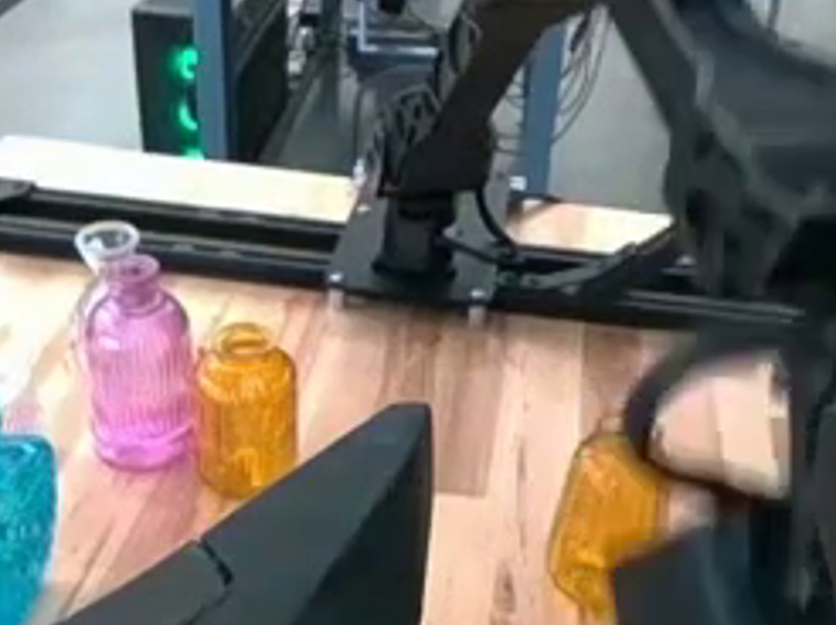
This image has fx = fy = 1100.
- Sharing only one half of the picture, right or left, which half would mostly show the pink vase? Return JSON.
- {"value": "left"}
- In normalised coordinates running from -1 at the left edge to +1 at the right edge, is the pink vase's horizontal coordinate negative or positive? Return JSON.
- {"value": "negative"}
